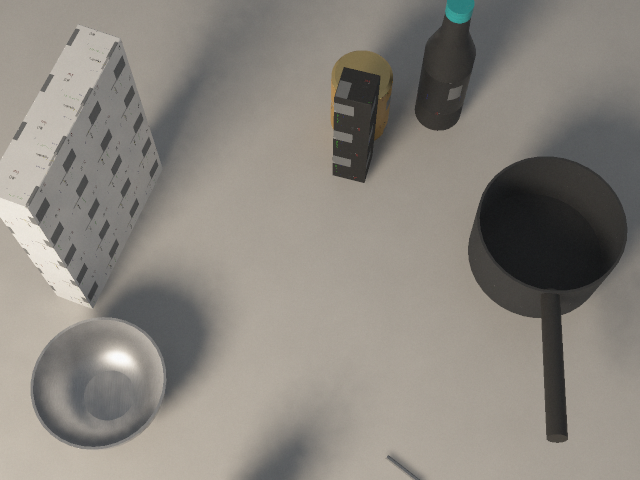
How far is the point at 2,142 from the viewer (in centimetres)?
127.9

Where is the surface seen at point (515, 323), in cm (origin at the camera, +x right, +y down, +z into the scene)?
(23.2, 9.9, 118.4)

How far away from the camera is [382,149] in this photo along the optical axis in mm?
1274

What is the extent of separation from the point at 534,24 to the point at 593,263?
13.83 inches

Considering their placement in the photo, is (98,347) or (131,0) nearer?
(98,347)

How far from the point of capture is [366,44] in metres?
1.336

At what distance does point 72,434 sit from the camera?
110.6 cm

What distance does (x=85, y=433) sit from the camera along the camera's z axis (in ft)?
3.666

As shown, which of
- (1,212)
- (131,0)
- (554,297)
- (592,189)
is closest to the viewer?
(1,212)

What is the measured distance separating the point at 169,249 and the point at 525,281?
1.423 feet

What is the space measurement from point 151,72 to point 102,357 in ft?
1.292

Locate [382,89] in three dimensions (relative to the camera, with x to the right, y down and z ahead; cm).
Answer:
(7.4, -17.8, 118.1)

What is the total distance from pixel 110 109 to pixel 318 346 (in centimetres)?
36.6

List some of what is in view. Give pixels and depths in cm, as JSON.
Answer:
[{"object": "bowl", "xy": [98, 383], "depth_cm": 115.2}, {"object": "box", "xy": [80, 167], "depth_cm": 101.0}]

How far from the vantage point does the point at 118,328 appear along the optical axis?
113.3cm

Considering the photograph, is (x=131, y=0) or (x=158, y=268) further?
(x=131, y=0)

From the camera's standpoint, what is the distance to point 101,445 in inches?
43.02

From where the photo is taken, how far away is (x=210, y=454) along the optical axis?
1.124 metres
